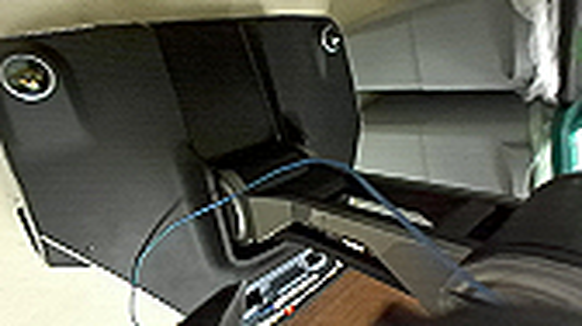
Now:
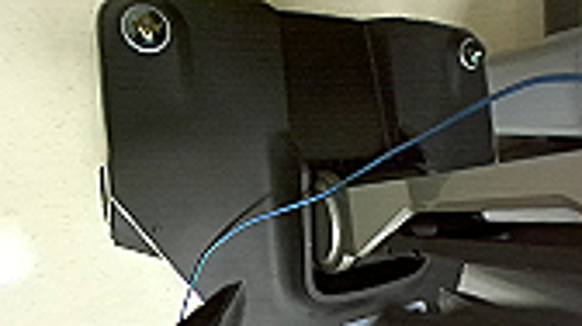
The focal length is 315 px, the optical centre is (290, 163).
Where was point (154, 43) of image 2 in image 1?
[39, 89]
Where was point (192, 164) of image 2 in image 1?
[108, 188]
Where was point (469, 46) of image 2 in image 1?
[329, 33]
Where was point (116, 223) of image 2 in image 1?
[50, 254]
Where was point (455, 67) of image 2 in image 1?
[320, 54]
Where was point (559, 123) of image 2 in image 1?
[406, 80]
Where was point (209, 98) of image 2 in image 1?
[109, 127]
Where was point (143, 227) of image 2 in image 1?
[77, 251]
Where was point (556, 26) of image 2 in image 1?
out of view
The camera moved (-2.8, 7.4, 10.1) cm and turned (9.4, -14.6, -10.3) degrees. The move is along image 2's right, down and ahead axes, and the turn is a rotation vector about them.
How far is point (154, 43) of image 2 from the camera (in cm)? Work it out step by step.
In image 1: (39, 89)
Lens distortion: small
Without the rotation = (39, 89) rotated by (-9.4, 14.6, 10.3) degrees = (164, 119)
Disparity in y = 119 − 43 = 76 px
Pixels from centre = 119 − 163 = -44 px
Depth = (focal length × move down − pixels from centre × move ahead) / disparity = (315 × 7.4 − (-44) × 10.1) / 76 = (2331 − (-444.4)) / 76 = 2775.4 / 76 = 36.5 cm
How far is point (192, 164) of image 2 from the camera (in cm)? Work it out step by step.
In image 1: (108, 188)
Lens distortion: small
Without the rotation = (108, 188) rotated by (-9.4, 14.6, 10.3) degrees = (195, 212)
Disparity in y = 212 − 164 = 48 px
Pixels from centre = 212 − 163 = 49 px
Depth = (focal length × move down − pixels from centre × move ahead) / disparity = (315 × 7.4 − 49 × 10.1) / 48 = (2331 − 494.9) / 48 = 1836.1 / 48 = 38.3 cm
